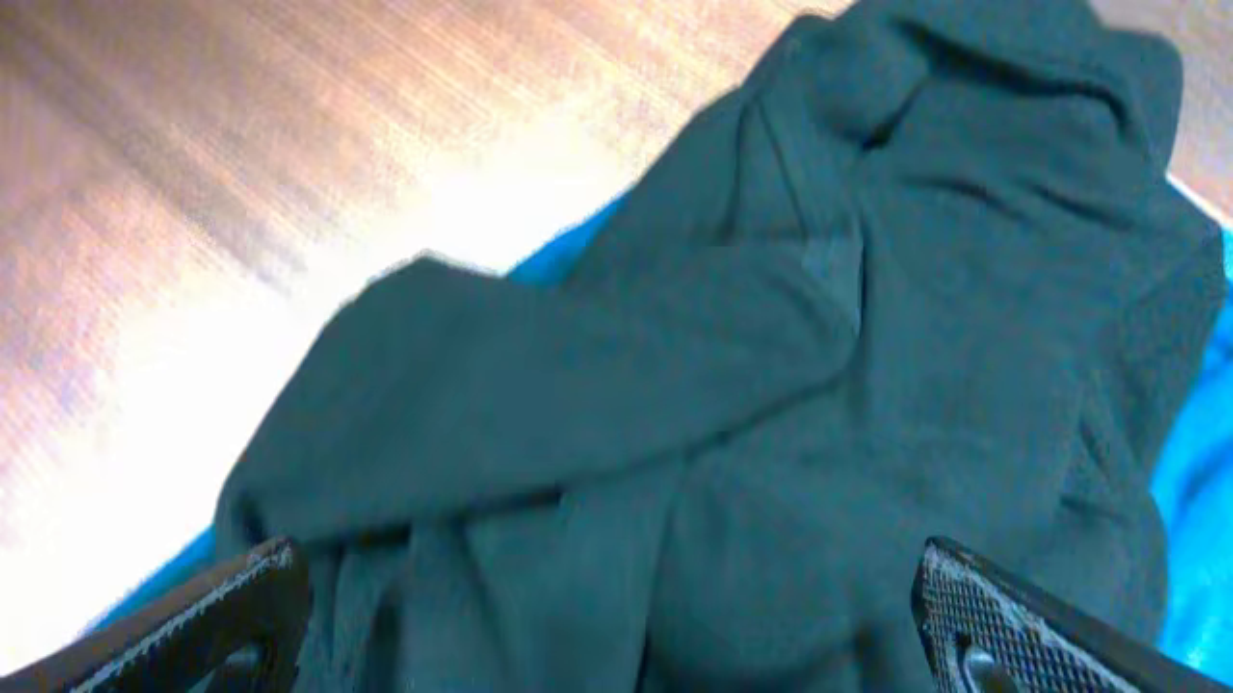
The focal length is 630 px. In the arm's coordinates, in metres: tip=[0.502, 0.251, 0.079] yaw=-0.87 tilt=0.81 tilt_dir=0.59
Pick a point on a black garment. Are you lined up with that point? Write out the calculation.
Black garment: at (613, 474)
Spot straight below the gripper: (583, 569)
Gap right in the image ≈ 0.007 m
Gap up in the image ≈ 0.023 m
Image right, in the arm's axes = (cos(yaw), sin(yaw)) = (cos(-0.87), sin(-0.87)) = (0.645, -0.764)
Image up, in the arm's axes = (-sin(yaw), cos(yaw)) = (0.764, 0.645)
Move = gap right × image right + gap up × image up = 0.007 × (0.645, -0.764) + 0.023 × (0.764, 0.645) = (0.022, 0.009) m
Target = tip + move = (0.502, 0.251) + (0.022, 0.009) = (0.524, 0.260) m
Length of the move = √(0.022² + 0.009²) = 0.024 m
Lined up (within 0.02 m)? 0.024 ≥ 0.02, so no
